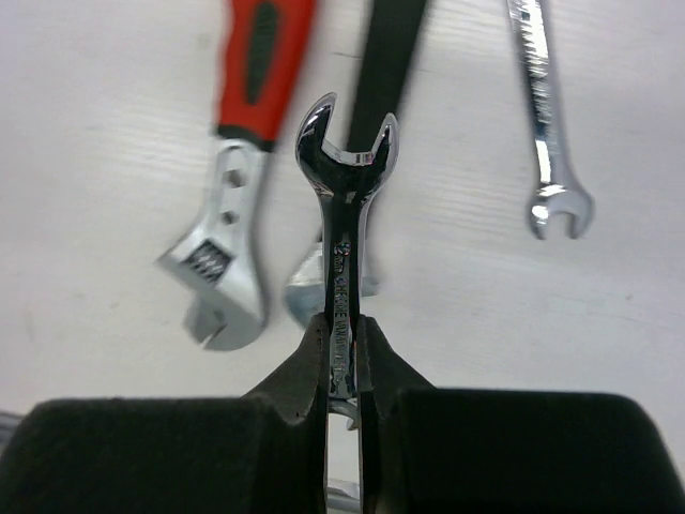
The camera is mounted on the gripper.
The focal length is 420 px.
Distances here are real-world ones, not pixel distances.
Distance (the spot at pixel 276,314, the spot at pixel 228,205):
7 centimetres
sensor-to-spot at pixel 276,314 distance:
24 centimetres
depth to the spot at pixel 199,150:
20 centimetres
dist the spot at pixel 199,150 to the spot at pixel 62,247:
10 centimetres
est. distance the spot at pixel 520,45 to the spot at pixel 651,17:
5 centimetres
the spot at pixel 62,247 range from camera:
23 centimetres
distance from camera to the spot at pixel 520,45:
17 centimetres
the spot at pixel 508,15 observed depth:
17 centimetres
